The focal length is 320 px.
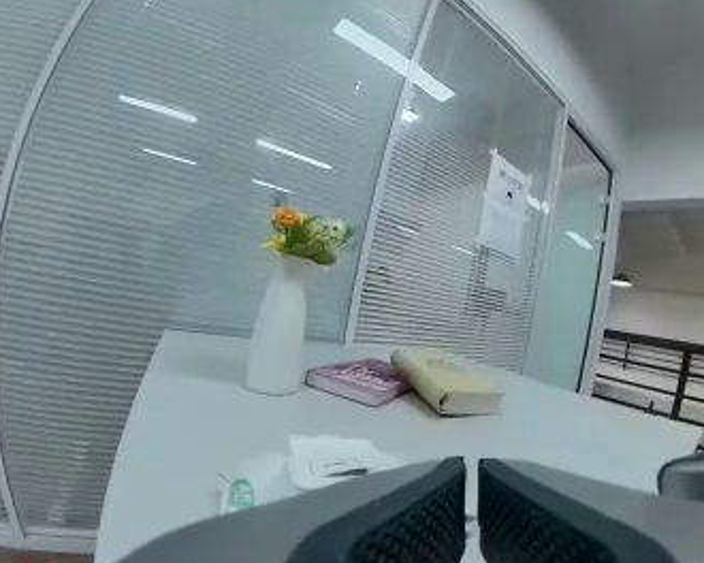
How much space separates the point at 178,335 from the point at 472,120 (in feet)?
4.625

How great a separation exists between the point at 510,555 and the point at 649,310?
462.0 cm

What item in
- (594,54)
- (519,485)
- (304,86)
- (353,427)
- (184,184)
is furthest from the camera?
(594,54)

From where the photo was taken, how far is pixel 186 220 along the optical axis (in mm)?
942

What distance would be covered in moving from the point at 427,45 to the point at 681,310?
13.262 ft

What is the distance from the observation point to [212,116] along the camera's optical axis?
3.097 feet

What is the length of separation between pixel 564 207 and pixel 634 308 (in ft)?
8.852

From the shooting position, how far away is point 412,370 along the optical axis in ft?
2.062

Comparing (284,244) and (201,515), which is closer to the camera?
(201,515)

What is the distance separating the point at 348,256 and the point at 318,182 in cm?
26.7

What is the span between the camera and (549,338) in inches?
70.02

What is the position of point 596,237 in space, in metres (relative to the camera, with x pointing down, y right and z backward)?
(-0.387, 1.872, -2.026)

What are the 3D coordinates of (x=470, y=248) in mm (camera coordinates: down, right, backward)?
(-156, 520, -1379)

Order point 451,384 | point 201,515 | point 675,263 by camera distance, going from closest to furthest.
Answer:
point 201,515, point 451,384, point 675,263

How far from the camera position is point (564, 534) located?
4.8 centimetres

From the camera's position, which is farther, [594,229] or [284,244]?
[594,229]

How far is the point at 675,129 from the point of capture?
5.736 feet

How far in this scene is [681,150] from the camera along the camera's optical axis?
1680 mm

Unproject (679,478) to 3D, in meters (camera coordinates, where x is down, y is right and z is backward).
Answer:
(0.101, 0.153, -0.086)

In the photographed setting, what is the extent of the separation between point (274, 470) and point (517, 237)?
1612mm

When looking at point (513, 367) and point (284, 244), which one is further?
point (513, 367)

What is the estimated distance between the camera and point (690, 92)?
162.3cm

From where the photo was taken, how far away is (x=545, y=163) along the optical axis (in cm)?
161.8
